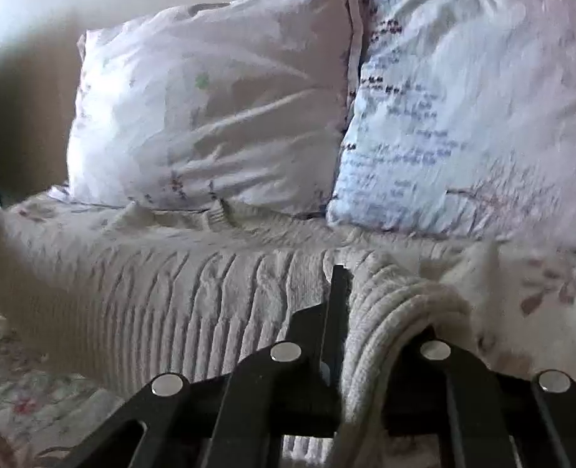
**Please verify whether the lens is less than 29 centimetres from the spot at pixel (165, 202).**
no

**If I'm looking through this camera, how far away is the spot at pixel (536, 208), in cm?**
~34.9 centimetres

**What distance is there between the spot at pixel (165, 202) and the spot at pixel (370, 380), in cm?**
~54.3 centimetres

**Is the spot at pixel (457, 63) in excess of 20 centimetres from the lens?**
yes

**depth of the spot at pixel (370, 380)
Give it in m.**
~0.074 metres

